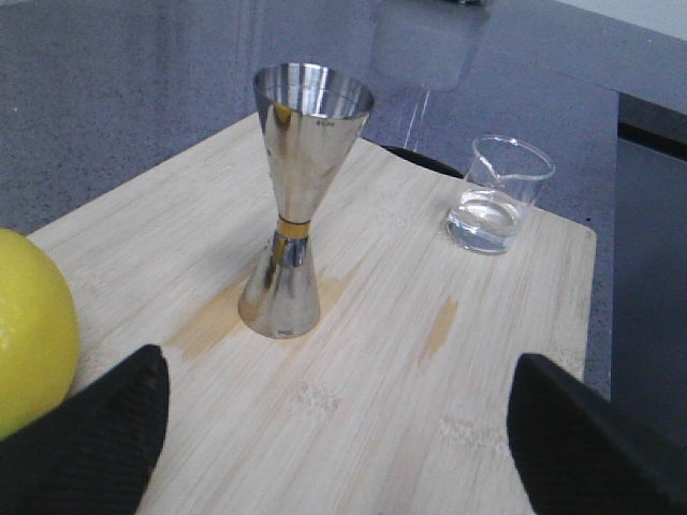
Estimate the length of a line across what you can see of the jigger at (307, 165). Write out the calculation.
Actual size ≈ 12.2 cm
Edges: (296, 334), (315, 65)
Size in the image = √((315 - 296)² + (334 - 65)²) = 270 px
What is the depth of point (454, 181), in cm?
41.1
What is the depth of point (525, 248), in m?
0.354
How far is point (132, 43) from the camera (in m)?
0.548
